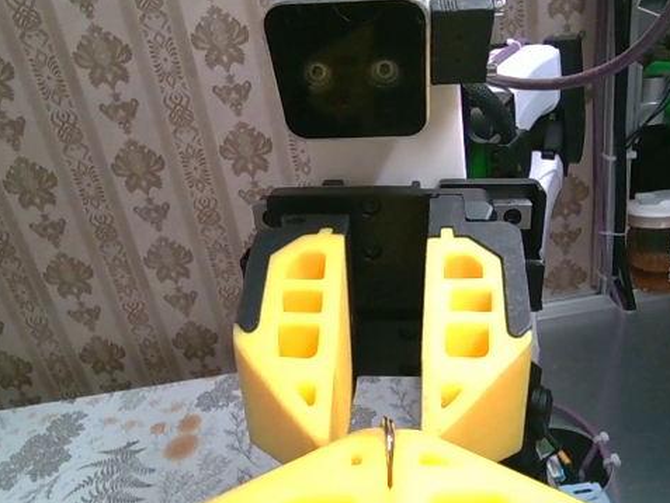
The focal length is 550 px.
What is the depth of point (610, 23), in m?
0.650
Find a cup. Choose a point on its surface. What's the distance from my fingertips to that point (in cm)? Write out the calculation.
Where the fingertips would meet: pixel (388, 456), depth ~ 9.4 cm
Cup: pixel (662, 212), depth ~ 75.0 cm
Forward = object depth - fingertip depth = 75.0 - 9.4 = 65.6 cm
Right of the fingertips ~ 39.0 cm
Down from the fingertips ~ -9.5 cm
Distance = sqrt(forward**2 + right**2 + down**2) = sqrt(65.6**2 + 39.0**2 + (-9.5)**2) = 76.9 cm
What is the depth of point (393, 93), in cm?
15.1
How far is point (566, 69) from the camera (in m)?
0.479
